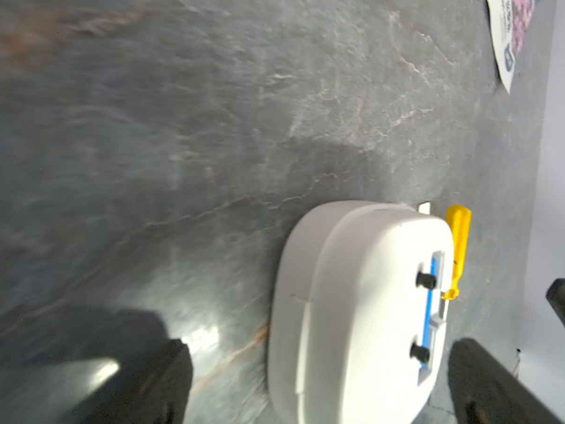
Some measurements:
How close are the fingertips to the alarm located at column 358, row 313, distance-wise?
0.019 m

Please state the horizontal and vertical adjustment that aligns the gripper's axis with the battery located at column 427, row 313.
0.051 m right; 0.029 m down

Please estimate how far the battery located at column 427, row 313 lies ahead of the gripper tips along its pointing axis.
0.040 m

